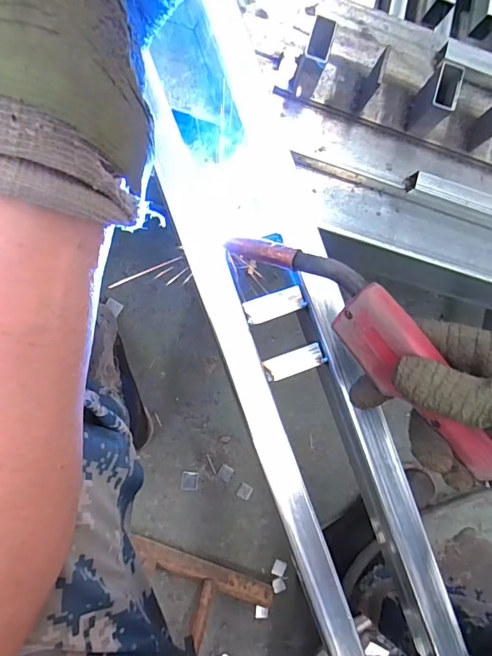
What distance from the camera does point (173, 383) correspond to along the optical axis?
0.701 meters

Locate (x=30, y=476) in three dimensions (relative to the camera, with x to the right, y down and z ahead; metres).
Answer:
(-0.085, 0.059, 0.171)

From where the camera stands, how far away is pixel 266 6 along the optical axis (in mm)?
410

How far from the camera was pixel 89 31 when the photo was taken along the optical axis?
12.1 cm

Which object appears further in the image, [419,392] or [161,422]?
[161,422]

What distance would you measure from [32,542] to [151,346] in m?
0.529

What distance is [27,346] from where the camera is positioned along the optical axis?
0.507 ft

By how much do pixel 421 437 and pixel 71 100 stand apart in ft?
0.897

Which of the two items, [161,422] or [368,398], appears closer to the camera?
[368,398]

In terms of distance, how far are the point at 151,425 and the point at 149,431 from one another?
0.033 feet

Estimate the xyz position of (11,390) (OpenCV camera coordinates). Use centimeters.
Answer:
(-8.5, 2.3, 15.6)

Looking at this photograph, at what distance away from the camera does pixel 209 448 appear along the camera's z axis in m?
0.708

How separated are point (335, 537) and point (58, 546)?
23.86 inches

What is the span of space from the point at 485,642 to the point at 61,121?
1.806 ft

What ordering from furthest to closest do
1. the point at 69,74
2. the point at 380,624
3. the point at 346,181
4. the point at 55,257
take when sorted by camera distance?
the point at 380,624 > the point at 346,181 > the point at 55,257 > the point at 69,74

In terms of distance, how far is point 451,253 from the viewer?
451mm

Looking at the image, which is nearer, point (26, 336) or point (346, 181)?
point (26, 336)

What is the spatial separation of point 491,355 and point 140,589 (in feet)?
1.032

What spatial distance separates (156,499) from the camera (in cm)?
70.2

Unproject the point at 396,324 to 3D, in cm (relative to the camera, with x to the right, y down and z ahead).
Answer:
(9.7, -0.3, 28.0)

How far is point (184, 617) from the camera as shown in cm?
69.9

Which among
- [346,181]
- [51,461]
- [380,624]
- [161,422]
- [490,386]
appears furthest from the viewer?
[161,422]

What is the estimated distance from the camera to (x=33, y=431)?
16.7cm
